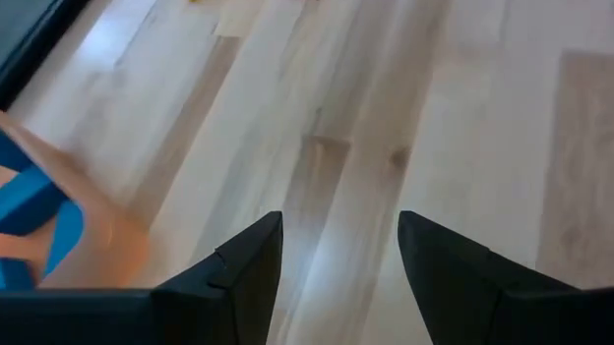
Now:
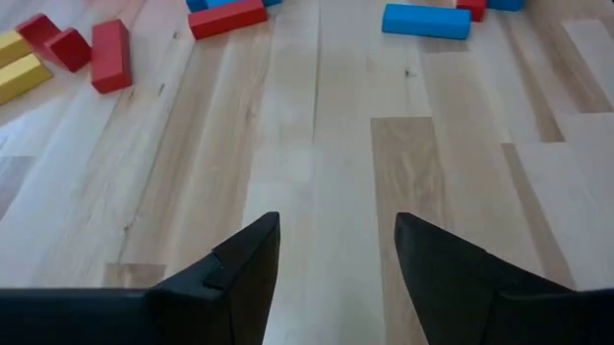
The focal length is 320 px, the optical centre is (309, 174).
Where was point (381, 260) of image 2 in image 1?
[545, 182]
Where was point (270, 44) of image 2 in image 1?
out of view
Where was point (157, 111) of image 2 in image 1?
[345, 12]
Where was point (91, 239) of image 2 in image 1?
[289, 112]
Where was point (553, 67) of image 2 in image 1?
out of view
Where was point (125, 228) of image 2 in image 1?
[316, 110]
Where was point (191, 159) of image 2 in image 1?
[375, 61]
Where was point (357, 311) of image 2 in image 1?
[514, 215]
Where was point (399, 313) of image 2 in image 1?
[553, 226]
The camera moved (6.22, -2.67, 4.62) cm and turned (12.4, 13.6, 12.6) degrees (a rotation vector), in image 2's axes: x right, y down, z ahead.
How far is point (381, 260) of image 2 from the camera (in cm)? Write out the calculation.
Same point in image 1: (545, 182)
Lens distortion: small
Without the rotation = (545, 182) rotated by (-12.4, -13.6, -12.6) degrees = (450, 208)
Disparity in x = 450 - 381 = 69 px
Pixels from centre = 450 - 309 = 141 px
Depth = (focal length * move right - pixels from centre * move ahead) / disparity = (320 * 6.22 - 141 * 4.62) / 69 = (1990.4 - 651.42) / 69 = 1338.98 / 69 = 19.4 cm
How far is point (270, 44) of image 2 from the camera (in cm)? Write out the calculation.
Same point in image 1: out of view, so can't triangulate
Depth: about 30.2 cm
